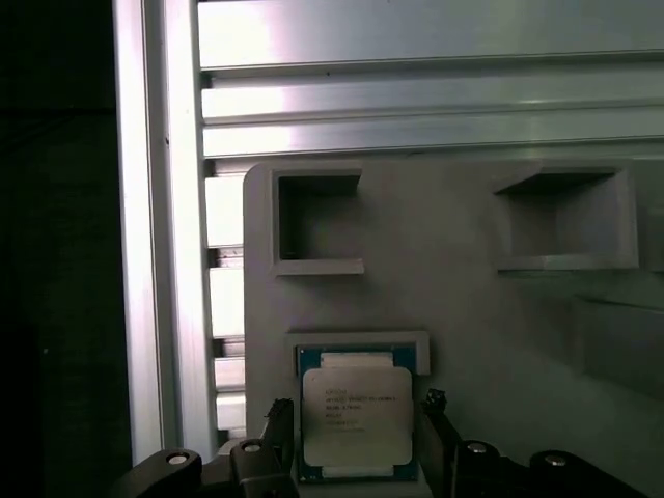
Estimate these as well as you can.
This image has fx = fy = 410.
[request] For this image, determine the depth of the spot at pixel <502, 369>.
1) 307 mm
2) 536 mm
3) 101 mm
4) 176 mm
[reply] 4)
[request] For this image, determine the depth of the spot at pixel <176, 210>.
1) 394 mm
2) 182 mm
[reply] 2)
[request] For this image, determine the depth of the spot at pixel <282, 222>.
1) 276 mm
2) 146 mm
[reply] 2)
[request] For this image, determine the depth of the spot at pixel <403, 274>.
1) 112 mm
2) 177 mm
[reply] 2)
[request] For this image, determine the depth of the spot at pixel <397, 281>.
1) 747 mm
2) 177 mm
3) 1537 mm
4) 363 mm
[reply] 2)
